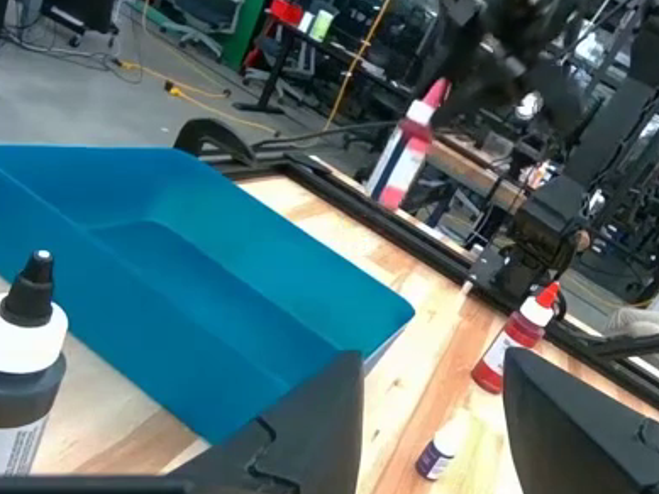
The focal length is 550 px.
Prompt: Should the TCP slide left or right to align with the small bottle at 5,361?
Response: left

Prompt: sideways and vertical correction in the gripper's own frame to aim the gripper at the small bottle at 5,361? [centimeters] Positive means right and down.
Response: [-13.4, 2.9]

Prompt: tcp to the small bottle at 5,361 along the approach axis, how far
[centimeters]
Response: 6.0

